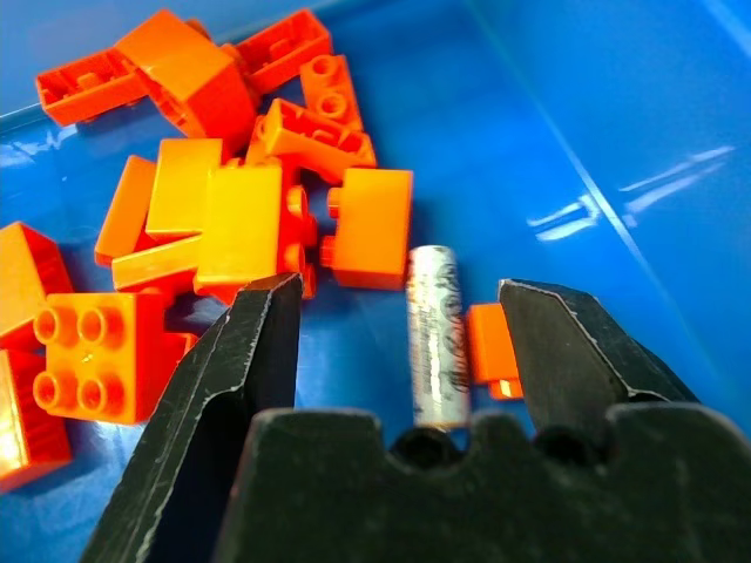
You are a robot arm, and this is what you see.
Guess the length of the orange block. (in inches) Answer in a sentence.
I'd say 0.9 in.
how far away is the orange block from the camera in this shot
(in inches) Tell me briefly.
Roughly 4.4 in from the viewpoint.
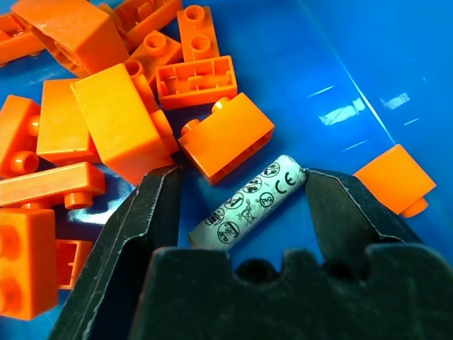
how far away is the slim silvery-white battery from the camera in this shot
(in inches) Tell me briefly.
Roughly 3.8 in from the viewpoint.
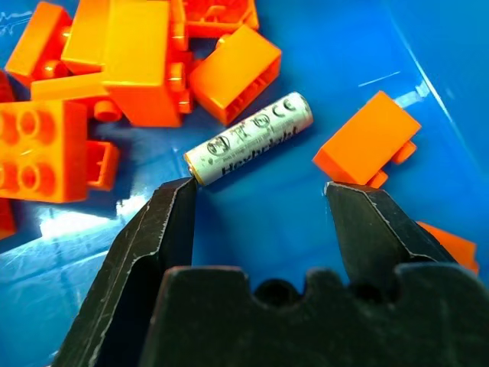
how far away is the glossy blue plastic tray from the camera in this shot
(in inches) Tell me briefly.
Roughly 4.6 in from the viewpoint.
